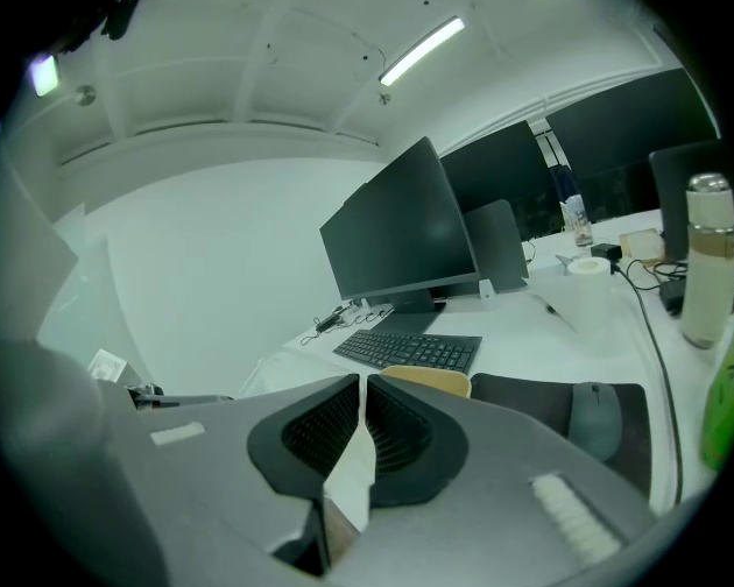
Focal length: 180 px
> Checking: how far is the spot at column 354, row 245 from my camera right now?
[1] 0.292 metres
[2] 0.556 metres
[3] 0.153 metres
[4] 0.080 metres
2
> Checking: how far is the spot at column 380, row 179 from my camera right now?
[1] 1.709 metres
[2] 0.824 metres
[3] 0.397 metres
3
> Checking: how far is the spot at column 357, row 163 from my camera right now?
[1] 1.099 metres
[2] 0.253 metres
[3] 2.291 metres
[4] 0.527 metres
3
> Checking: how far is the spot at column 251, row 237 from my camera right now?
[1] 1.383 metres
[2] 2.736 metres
1
